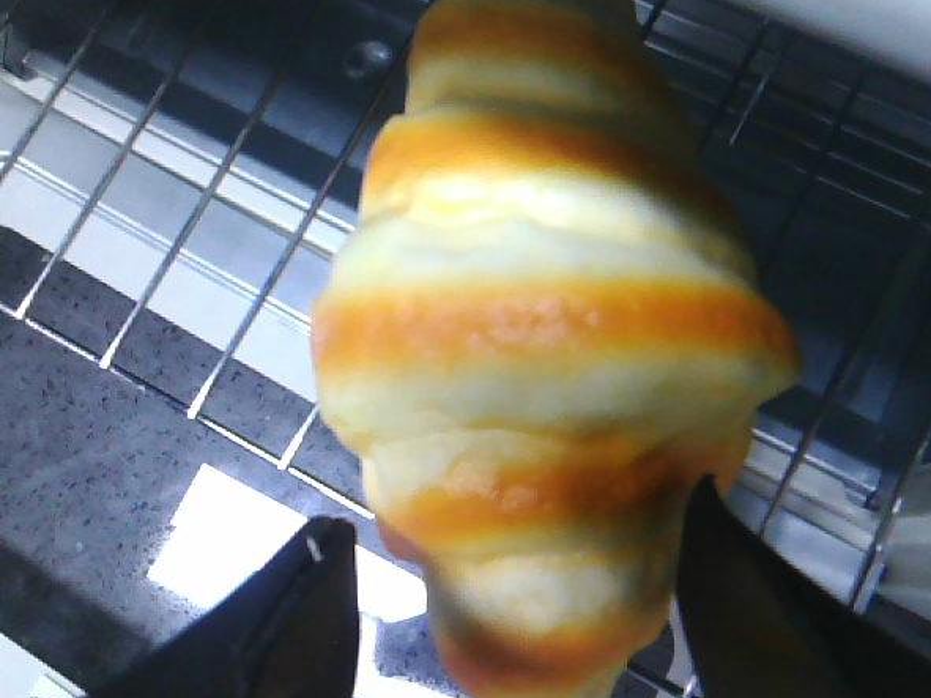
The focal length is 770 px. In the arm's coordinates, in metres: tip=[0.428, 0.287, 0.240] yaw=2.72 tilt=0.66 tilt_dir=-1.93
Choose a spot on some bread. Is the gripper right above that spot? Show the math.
Bread: pixel (547, 342)
Going straight down, the gripper lands at: (519, 569)
Gap right in the picture ≈ 0.006 m
Gap up in the picture ≈ 0.029 m
Picture right, in the arm's axes = (cos(yaw), sin(yaw)) = (cos(2.72), sin(2.72)) = (-0.912, 0.409)
Picture up, in the arm's axes = (-sin(yaw), cos(yaw)) = (-0.409, -0.912)
Move = gap right × picture right + gap up × picture up = 0.006 × (-0.912, 0.409) + 0.029 × (-0.409, -0.912) = (-0.017, -0.024) m
Target = tip + move = (0.428, 0.287) + (-0.017, -0.024) = (0.411, 0.263) m
Length of the move = √((-0.017)² + (-0.024)²) = 0.029 m
Lined up (within 0.02 m)? 0.029 ≥ 0.02, so no
